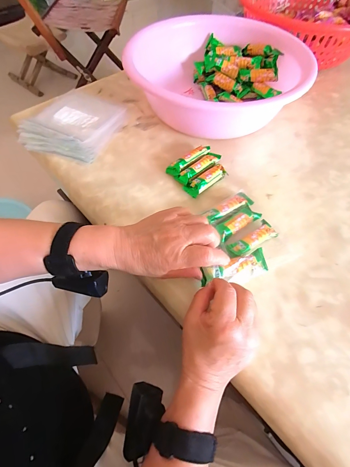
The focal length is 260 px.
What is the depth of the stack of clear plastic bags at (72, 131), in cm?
51.0
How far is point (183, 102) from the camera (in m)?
0.464
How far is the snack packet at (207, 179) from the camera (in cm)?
43.4
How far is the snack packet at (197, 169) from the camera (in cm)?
45.2
